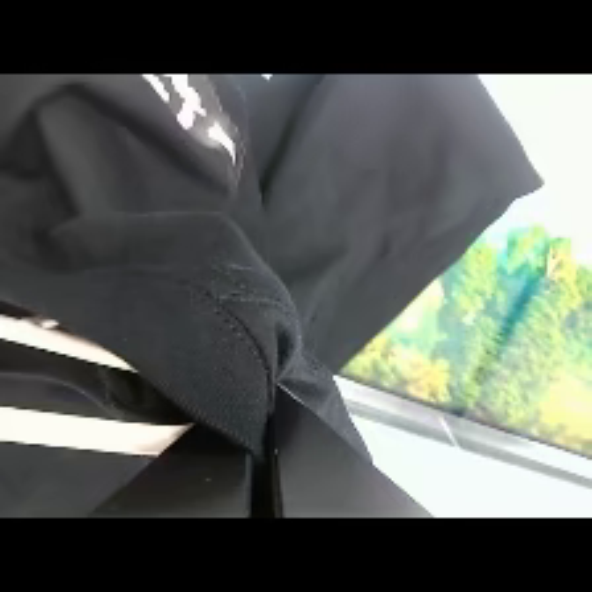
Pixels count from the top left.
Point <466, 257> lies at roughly 14.7 in from the camera.
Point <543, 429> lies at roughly 16.9 in from the camera.
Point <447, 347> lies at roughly 15.7 in from the camera.
